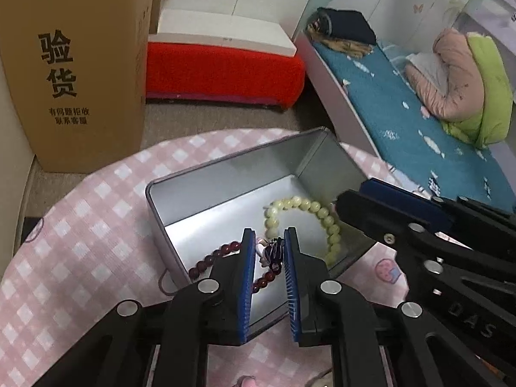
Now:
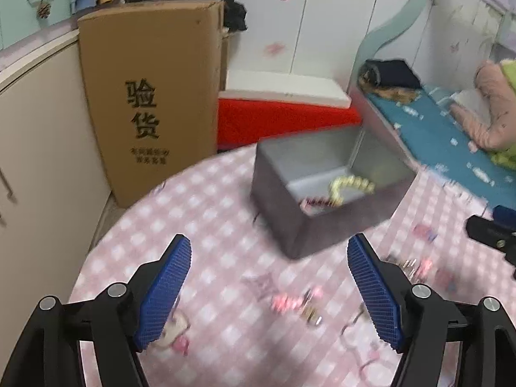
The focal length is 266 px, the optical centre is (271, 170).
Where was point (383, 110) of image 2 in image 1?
[332, 63]
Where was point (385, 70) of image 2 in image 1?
[338, 21]
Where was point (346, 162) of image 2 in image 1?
[292, 171]
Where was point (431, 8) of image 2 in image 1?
out of view
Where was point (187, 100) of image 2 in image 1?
[107, 51]
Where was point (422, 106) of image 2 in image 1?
[374, 63]
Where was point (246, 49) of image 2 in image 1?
out of view
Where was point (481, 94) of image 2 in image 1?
[440, 61]
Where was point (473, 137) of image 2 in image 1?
[426, 103]
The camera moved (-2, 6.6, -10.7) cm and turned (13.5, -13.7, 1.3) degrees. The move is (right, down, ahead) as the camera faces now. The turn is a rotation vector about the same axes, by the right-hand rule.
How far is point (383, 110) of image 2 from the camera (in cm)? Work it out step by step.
Same point in image 1: (332, 63)
Lens distortion: too large to triangulate
Depth ≈ 121.6 cm
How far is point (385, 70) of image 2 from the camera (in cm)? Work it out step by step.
Same point in image 1: (338, 21)
Lens distortion: too large to triangulate
Depth ≈ 128.3 cm
